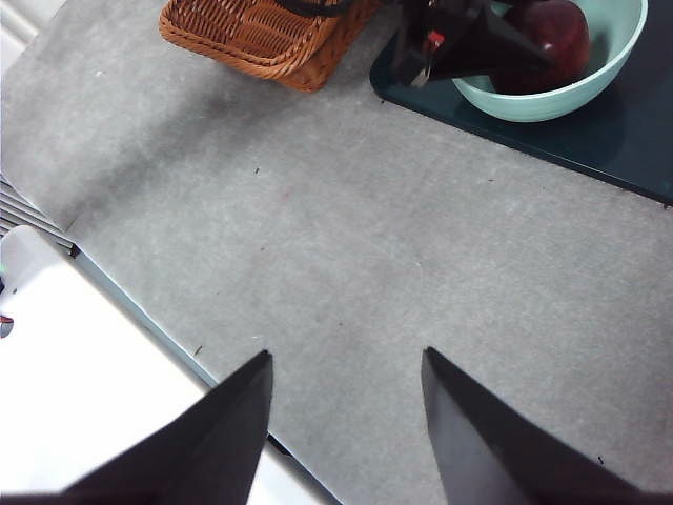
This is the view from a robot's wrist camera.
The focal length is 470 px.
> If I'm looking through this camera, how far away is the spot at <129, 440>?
About 0.354 metres.
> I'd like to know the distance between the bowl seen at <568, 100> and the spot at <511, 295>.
About 0.120 metres.
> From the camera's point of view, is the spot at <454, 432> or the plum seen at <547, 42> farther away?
The plum seen at <547, 42>.
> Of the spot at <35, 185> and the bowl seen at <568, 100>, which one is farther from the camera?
The spot at <35, 185>.
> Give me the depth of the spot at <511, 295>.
About 0.294 metres.
